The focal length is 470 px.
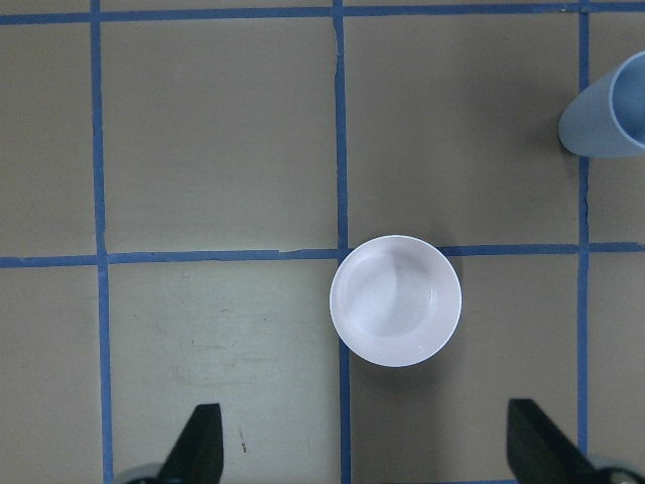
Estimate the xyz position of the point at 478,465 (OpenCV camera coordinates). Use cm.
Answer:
(15.6, 22.5, 47.5)

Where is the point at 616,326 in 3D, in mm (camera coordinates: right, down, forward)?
(294, 83, 471)

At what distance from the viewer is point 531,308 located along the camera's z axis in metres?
0.471

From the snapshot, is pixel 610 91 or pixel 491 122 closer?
pixel 610 91

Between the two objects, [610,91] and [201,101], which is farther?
[201,101]

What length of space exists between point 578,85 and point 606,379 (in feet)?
0.976

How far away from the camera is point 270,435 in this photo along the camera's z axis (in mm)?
474

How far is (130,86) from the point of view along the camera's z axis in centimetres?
46.5

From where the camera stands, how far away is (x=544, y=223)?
0.468m

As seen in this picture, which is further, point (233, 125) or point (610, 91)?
point (233, 125)

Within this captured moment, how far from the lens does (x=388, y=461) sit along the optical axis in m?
0.475

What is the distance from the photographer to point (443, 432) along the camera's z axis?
47.4 centimetres

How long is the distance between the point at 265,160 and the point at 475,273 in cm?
23.9

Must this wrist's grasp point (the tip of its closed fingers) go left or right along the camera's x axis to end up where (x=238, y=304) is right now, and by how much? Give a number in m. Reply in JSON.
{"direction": "left", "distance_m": 0.100}

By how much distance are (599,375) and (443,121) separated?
11.85 inches

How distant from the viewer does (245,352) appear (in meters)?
0.472

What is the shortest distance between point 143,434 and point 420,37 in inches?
19.13

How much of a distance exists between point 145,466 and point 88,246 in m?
0.231

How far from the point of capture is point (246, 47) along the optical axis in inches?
18.26

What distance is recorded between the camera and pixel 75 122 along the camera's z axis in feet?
1.528

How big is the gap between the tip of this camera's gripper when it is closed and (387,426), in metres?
0.342

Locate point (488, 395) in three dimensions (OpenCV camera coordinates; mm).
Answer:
(165, 154, 473)

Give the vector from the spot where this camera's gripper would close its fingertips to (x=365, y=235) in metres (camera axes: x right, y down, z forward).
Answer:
(0.028, -0.066, 0.309)

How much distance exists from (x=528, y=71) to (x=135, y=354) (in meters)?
0.485

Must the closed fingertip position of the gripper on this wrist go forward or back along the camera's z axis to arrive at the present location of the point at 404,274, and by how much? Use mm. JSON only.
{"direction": "forward", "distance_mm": 305}
